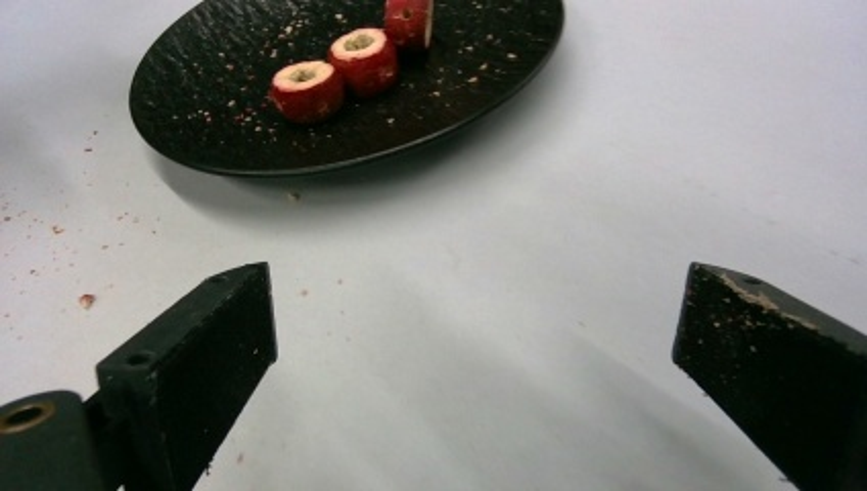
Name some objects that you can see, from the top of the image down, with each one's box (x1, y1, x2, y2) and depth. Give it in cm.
black plate: [129, 0, 564, 176], 20.7 cm
red cylindrical piece: [327, 29, 399, 98], 18.5 cm
red cylindrical piece: [270, 61, 346, 123], 17.4 cm

